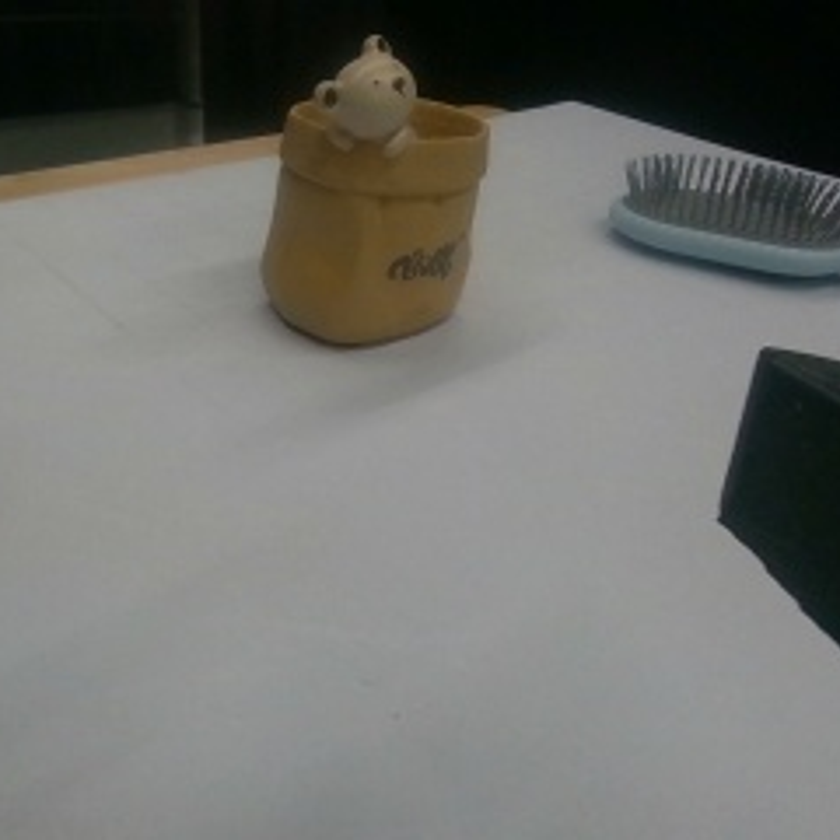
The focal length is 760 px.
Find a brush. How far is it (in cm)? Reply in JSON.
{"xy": [757, 218], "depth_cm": 38.8}
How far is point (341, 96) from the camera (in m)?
0.239
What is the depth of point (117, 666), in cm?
17.2
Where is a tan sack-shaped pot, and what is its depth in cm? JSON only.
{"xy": [365, 260], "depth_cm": 27.3}
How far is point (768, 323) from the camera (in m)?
0.339
